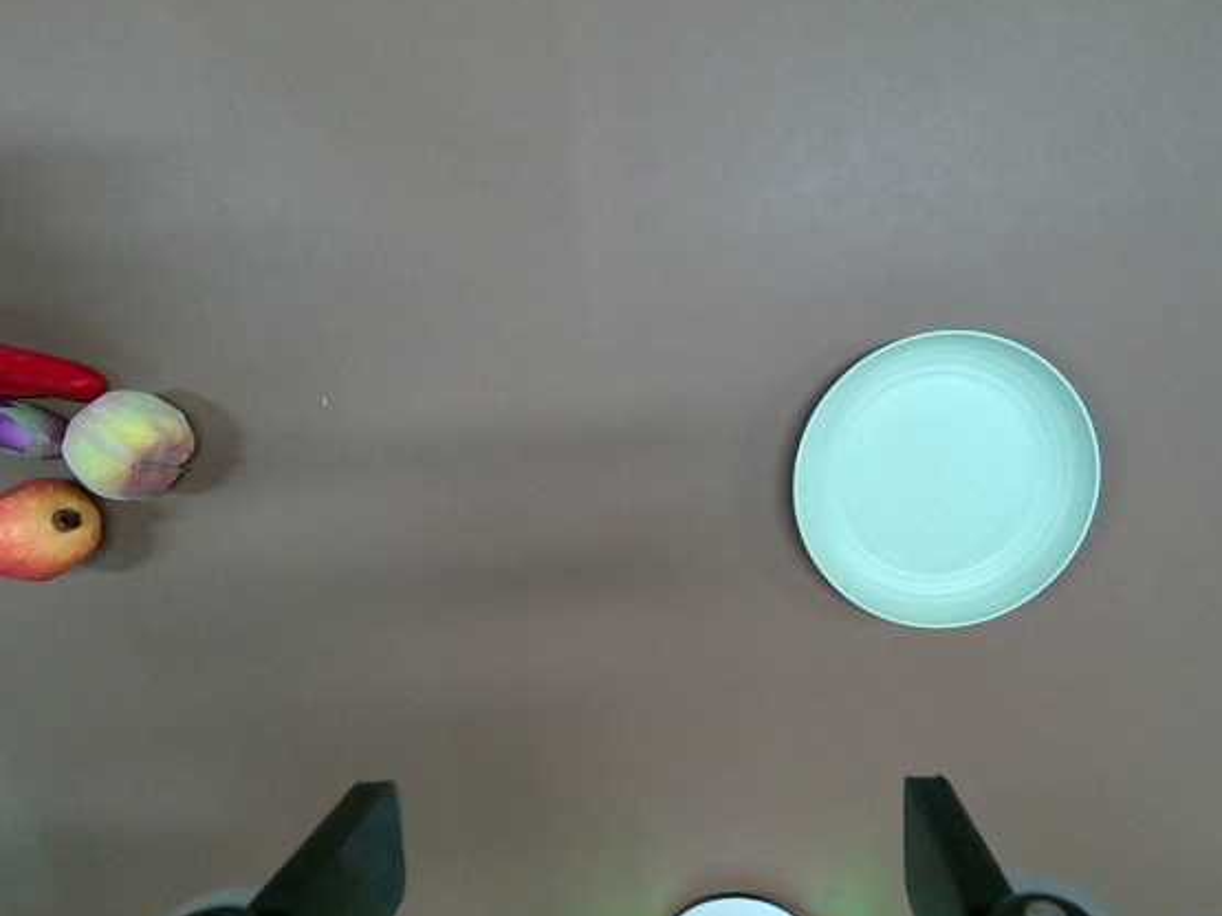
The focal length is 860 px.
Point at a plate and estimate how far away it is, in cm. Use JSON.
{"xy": [947, 474], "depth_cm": 64.3}
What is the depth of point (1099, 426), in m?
0.637
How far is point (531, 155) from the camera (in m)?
0.606
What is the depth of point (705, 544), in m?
0.667
